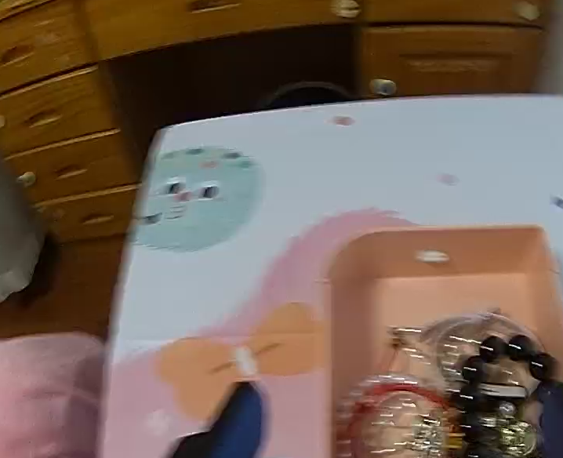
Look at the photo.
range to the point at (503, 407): 8.3 inches
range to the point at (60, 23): 30.3 inches
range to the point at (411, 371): 10.1 inches
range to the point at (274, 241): 13.4 inches
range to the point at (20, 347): 19.6 inches
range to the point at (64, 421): 18.2 inches
